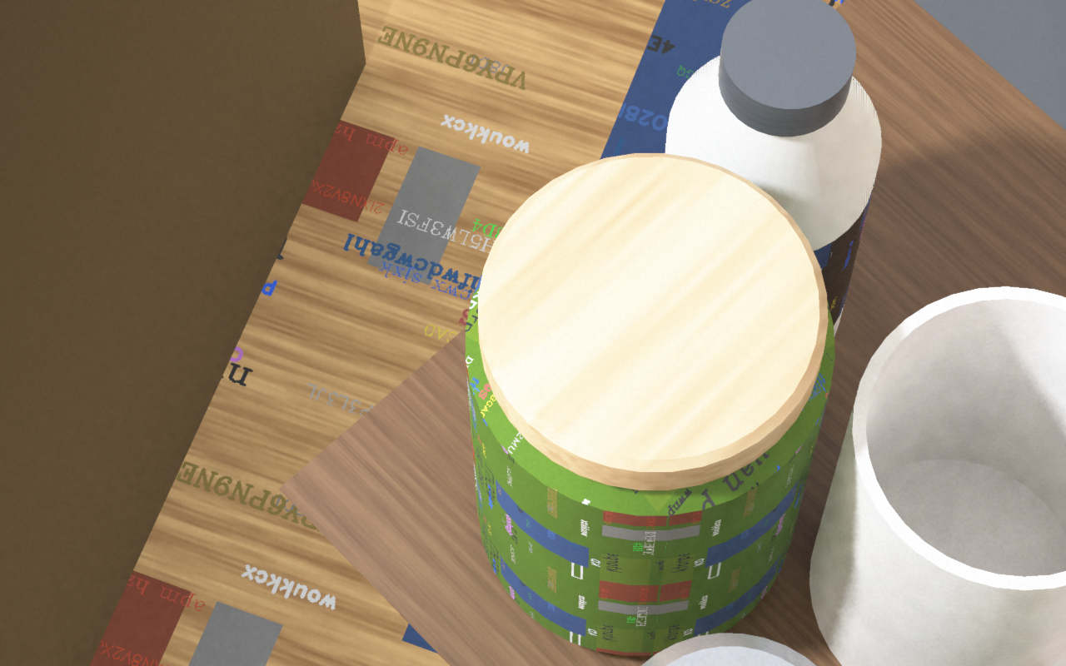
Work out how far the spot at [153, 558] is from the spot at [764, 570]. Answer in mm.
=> 946
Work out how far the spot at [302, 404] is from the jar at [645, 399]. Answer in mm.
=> 1040
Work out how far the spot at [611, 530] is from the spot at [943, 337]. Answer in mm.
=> 93
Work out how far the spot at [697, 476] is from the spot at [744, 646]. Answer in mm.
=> 43
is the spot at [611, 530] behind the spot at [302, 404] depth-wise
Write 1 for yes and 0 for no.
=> 0
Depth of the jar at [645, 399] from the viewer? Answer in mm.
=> 553
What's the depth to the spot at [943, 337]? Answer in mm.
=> 604
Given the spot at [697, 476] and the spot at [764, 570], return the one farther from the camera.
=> spot at [764, 570]
